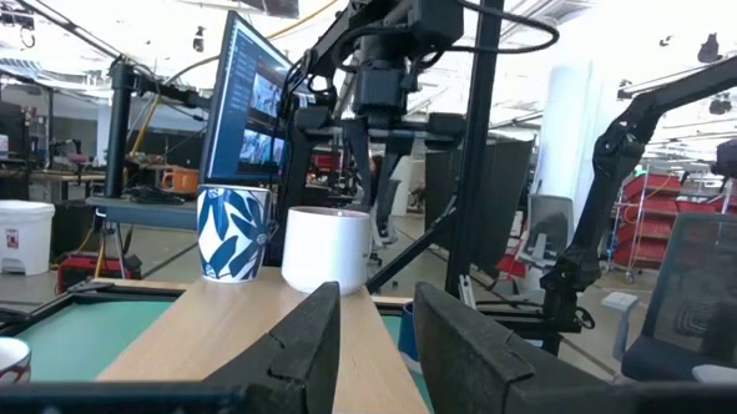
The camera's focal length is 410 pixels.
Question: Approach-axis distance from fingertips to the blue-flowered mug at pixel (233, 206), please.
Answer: 0.319m

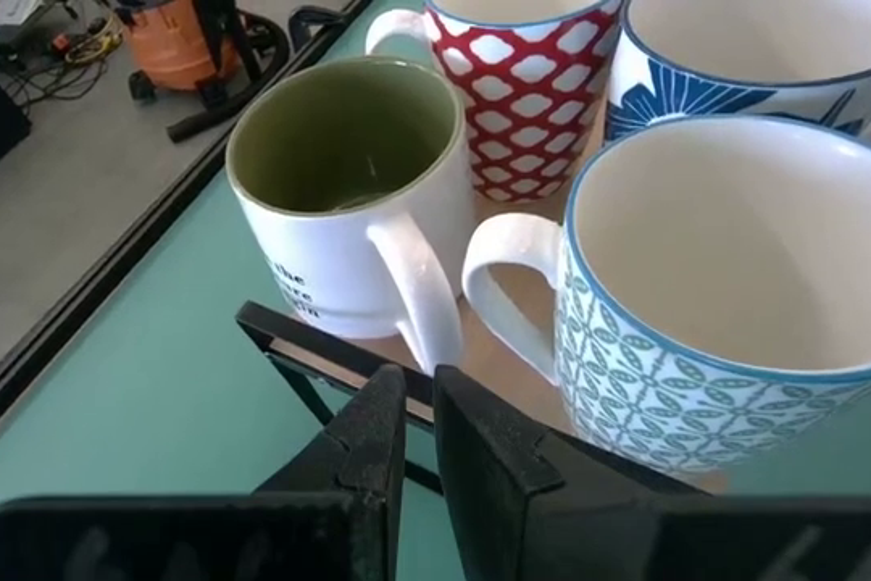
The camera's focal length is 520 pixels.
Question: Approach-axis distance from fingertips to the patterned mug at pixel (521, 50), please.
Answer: 0.115m

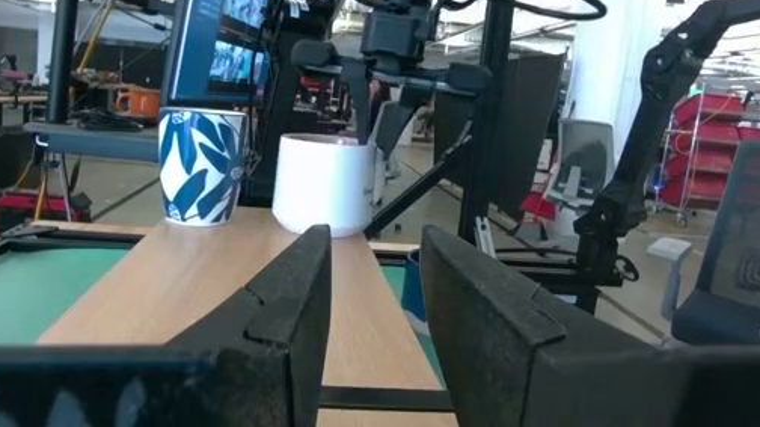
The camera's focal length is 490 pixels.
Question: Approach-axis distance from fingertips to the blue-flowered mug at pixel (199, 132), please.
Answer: 0.318m

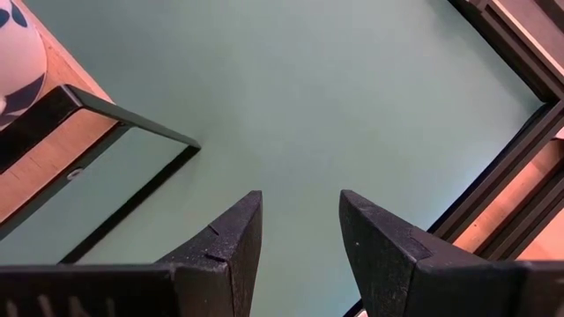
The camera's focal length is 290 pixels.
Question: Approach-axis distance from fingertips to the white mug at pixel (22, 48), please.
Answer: 0.028m

